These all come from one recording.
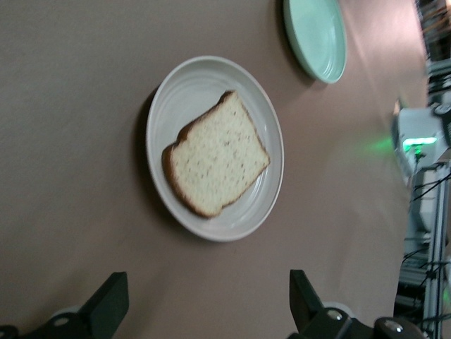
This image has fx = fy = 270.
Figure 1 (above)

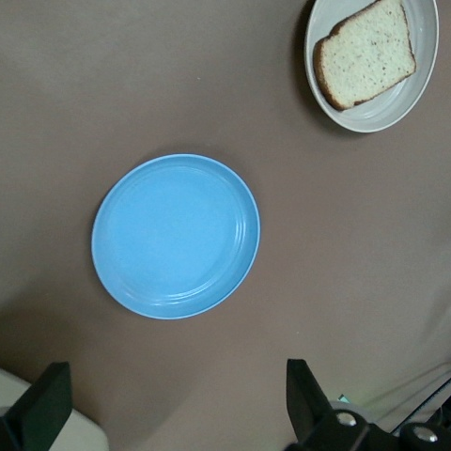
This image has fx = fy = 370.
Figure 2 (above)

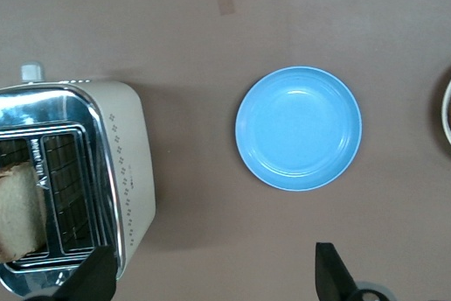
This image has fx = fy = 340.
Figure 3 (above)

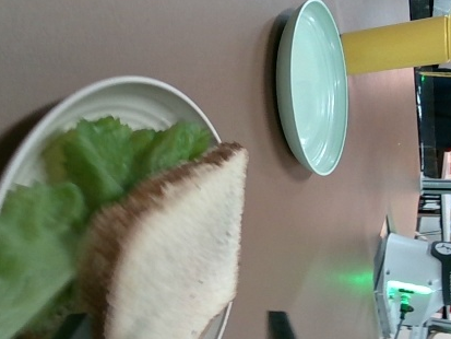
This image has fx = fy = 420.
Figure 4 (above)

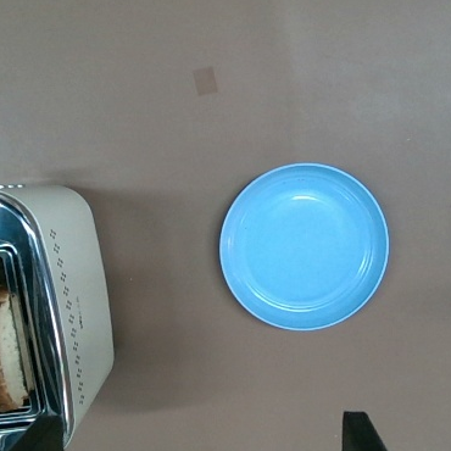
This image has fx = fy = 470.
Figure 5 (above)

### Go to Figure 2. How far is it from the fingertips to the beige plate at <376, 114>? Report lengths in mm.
448

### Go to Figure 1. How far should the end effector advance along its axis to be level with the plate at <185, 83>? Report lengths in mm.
135

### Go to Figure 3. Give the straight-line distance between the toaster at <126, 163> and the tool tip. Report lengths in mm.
292

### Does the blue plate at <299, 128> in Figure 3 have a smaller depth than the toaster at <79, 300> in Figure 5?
No

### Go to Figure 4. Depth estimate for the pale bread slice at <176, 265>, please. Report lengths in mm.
203

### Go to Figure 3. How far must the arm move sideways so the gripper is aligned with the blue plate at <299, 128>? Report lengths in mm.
107 right

